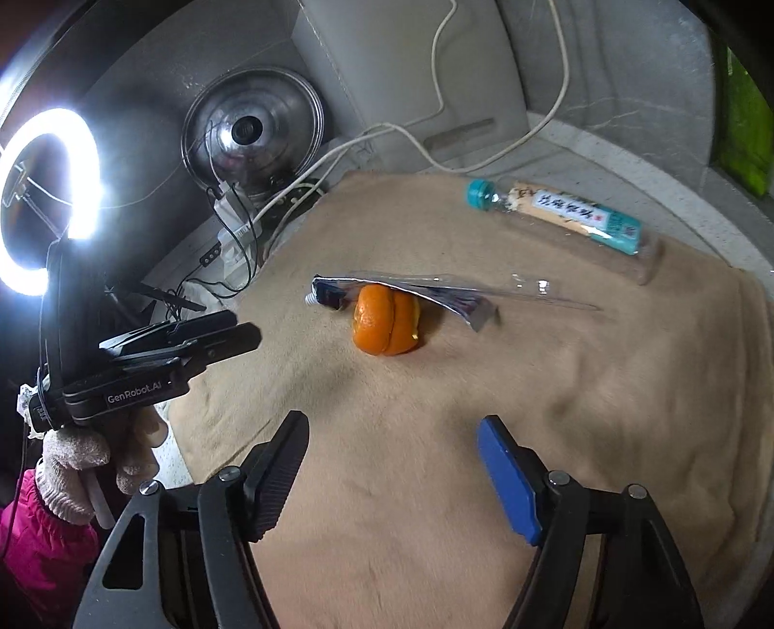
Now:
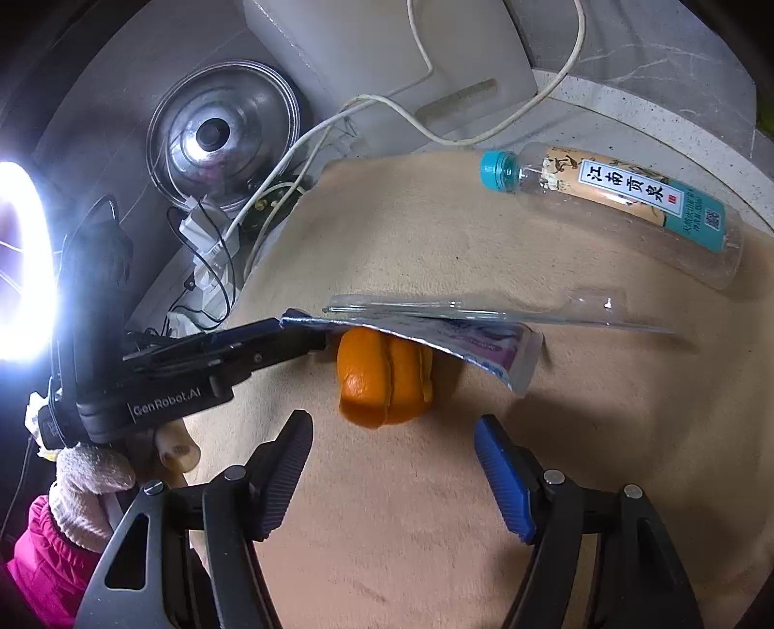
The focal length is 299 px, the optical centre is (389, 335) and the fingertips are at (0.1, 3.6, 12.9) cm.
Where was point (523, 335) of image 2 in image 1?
[482, 302]
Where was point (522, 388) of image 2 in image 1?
[480, 334]
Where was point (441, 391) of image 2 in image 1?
[424, 336]
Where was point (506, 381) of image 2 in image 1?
[469, 324]
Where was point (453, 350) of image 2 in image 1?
[436, 300]
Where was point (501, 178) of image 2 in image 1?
[481, 200]
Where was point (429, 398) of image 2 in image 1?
[415, 334]
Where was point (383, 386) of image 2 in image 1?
[387, 324]
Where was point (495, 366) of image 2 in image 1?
[462, 312]
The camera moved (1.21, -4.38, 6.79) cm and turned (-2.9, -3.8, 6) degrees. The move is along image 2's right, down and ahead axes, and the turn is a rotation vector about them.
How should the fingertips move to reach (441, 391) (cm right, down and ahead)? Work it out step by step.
Same point in image 1: (424, 336)
Lens distortion: small
With the camera's turn undone = (424, 336) rotated by (2.9, 3.8, -6) degrees = (443, 316)
Parallax in y = 316 - 391 = -75 px
Pixels from centre = 316 - 335 = -19 px
Depth = (focal length * move down - pixels from centre * move ahead) / parallax = (299 * (-4.38) - (-19) * 6.79) / (-75) = (-1309.62 - (-129.01)) / (-75) = -1180.61 / (-75) = 15.7 cm
Right of the camera = (x - centre x) * depth / focal length = (441 - 389) * 15.7 / 299 = 2.7 cm
Down from the camera = (y - centre y) * depth / focal length = (391 - 335) * 15.7 / 299 = 2.9 cm
From the fingertips = (right, down, depth) - fingertips = (2.7, 2.9, 15.7) - (0.1, 3.6, 12.9) = (2.6, -0.7, 2.8) cm
Between the fingers? no
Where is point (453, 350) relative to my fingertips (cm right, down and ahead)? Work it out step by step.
Same point in image 1: (436, 300)
Lens distortion: small
With the camera's turn undone = (436, 300) rotated by (2.9, 3.8, -6) degrees = (452, 278)
Parallax in y = 278 - 350 = -72 px
Pixels from centre = 278 - 335 = -57 px
Depth = (focal length * move down - pixels from centre * move ahead) / parallax = (299 * (-4.38) - (-57) * 6.79) / (-72) = (-1309.62 - (-387.03)) / (-72) = -922.59 / (-72) = 12.8 cm
Right of the camera = (x - centre x) * depth / focal length = (453 - 389) * 12.8 / 299 = 2.7 cm
Down from the camera = (y - centre y) * depth / focal length = (350 - 335) * 12.8 / 299 = 0.6 cm
From the fingertips = (right, down, depth) - fingertips = (2.7, 0.6, 12.8) - (0.1, 3.6, 12.9) = (2.6, -3.0, -0.1) cm
Between the fingers? no
